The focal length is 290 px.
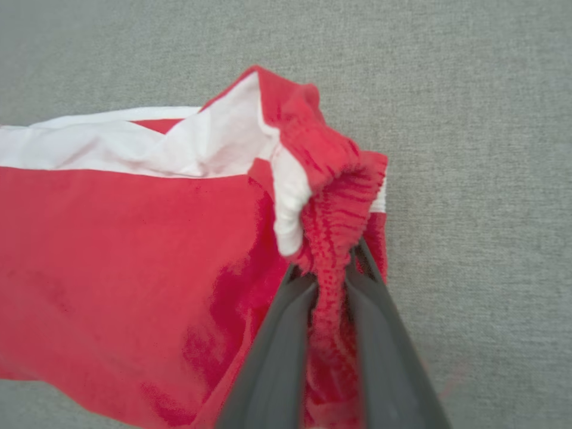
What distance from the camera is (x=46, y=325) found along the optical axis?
0.169 metres

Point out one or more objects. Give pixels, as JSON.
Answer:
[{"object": "red cloth", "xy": [329, 238]}]

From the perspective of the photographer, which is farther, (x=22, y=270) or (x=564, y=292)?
(x=22, y=270)

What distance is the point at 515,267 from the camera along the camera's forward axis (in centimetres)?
11.5

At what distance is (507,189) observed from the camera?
0.122 metres

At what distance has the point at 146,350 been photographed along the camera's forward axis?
0.491ft

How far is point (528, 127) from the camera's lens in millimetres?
124

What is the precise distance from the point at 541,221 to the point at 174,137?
7.01 inches

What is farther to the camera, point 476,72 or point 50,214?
point 50,214

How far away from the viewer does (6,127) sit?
0.219 metres

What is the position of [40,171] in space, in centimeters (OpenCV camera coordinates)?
(-15.2, -2.7, 19.5)

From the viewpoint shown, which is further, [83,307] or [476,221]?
[83,307]

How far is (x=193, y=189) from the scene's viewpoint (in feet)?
0.508

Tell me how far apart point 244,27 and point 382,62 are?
3.64 inches

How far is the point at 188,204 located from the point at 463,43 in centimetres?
16.6

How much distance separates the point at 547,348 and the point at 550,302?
0.060 feet

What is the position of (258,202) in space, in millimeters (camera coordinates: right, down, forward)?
(-12, -5, 139)

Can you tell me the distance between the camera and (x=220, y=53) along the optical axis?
0.613 ft
